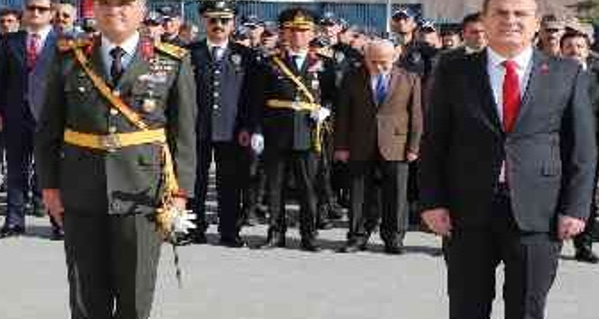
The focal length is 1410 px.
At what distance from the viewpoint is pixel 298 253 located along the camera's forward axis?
11.6m

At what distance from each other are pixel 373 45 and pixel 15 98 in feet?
10.2

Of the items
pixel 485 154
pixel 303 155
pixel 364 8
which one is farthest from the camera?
pixel 364 8

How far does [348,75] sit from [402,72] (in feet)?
1.51

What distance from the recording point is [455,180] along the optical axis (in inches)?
243

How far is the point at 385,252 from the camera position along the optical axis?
11.8 m

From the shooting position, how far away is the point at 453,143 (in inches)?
244

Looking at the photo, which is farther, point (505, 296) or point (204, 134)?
point (204, 134)

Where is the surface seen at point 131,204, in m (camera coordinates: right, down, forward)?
(-0.76, 0.20, 6.35)

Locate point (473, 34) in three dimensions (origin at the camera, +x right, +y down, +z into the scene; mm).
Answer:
(1554, -1117, 12713)

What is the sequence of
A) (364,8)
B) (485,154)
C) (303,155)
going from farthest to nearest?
(364,8)
(303,155)
(485,154)

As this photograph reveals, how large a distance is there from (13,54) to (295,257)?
304 cm

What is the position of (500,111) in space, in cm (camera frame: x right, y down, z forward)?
(86, -21, 607)

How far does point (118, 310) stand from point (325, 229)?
280 inches

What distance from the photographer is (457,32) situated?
615 inches

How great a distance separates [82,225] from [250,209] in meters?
7.64

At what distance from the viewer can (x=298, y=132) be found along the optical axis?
1187cm

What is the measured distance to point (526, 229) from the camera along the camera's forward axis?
6049 millimetres

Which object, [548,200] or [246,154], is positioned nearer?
[548,200]

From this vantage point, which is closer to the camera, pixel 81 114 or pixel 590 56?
pixel 81 114

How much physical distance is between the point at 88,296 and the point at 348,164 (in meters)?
6.13

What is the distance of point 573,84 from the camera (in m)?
6.15

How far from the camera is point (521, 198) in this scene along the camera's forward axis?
604 cm
